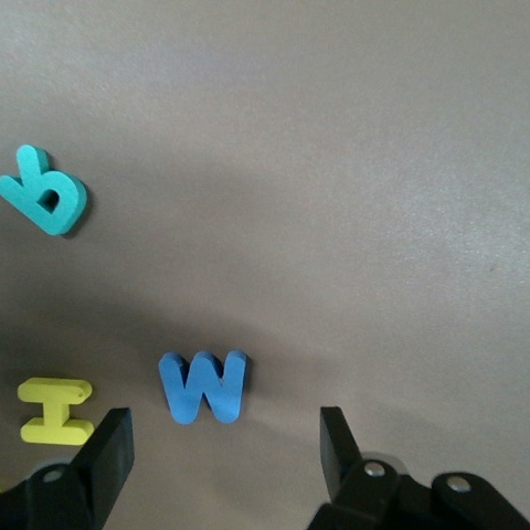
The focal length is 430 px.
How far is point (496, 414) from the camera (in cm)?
19.2
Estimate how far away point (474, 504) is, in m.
0.10
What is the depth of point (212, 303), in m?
0.19
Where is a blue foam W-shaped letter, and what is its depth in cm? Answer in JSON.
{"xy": [187, 385], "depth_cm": 19.1}
